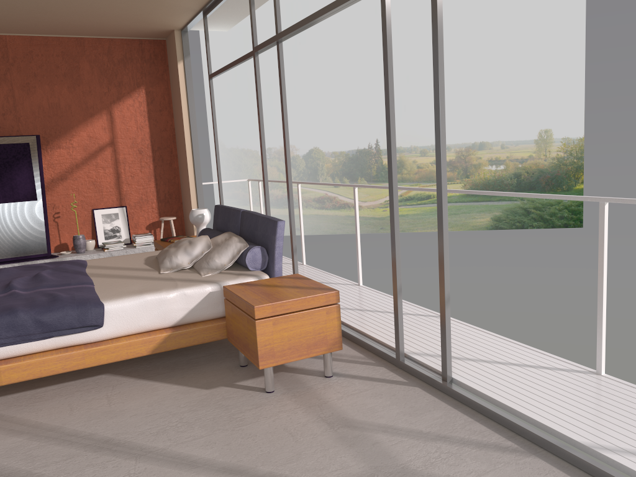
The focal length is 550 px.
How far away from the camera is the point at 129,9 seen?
20.7ft

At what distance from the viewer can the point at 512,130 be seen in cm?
2244

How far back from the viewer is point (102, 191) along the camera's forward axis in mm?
7773

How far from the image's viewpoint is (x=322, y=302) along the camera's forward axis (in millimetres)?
3377

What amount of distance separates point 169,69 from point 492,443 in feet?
23.0

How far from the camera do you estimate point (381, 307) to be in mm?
4703

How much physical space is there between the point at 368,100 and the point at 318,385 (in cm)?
2137

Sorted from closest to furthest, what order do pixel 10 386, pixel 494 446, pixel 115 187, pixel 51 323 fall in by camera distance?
pixel 494 446
pixel 51 323
pixel 10 386
pixel 115 187

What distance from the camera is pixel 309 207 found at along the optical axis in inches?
981

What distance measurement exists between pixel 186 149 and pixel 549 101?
1857 cm

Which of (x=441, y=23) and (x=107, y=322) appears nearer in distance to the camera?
(x=441, y=23)

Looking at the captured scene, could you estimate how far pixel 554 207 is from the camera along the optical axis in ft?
74.1

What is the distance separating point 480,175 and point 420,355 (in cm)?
2066

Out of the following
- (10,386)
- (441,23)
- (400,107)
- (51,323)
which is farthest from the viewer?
(400,107)

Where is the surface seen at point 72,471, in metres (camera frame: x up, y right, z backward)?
(-1.11, -1.17, -2.62)

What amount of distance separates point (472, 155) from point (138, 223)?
1776 centimetres

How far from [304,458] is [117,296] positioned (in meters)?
1.75

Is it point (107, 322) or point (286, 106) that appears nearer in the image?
point (107, 322)

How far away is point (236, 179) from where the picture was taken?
25.5 metres

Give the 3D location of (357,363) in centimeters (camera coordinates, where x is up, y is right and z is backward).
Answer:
(-84, 27, -372)

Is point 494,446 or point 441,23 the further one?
point 441,23

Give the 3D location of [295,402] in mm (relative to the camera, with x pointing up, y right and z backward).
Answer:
(-950, -131, -3187)

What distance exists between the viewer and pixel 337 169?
24358mm
